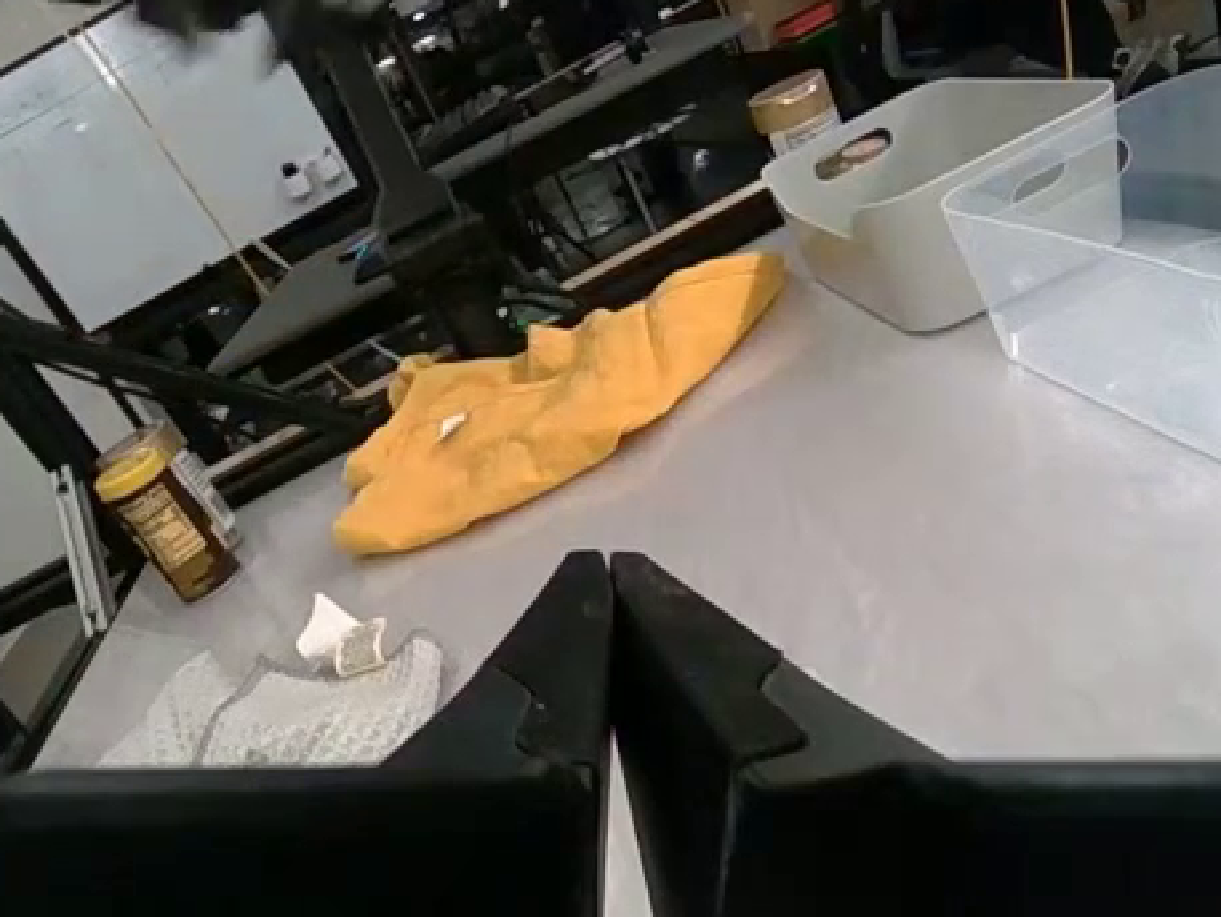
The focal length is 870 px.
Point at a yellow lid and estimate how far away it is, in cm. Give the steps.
Location: (139, 465)
Endpoints: (100, 493), (160, 453)
Size in the image = √((160 - 100)² + (493 - 453)²) = 72 px
Actual size ≈ 4.9 cm
Distance from the camera = focal length · actual size / size in the image = 870 · 4.9 / 72 = 59.2 cm
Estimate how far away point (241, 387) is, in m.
0.749
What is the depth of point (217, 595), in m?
0.637
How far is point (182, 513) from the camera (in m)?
0.636
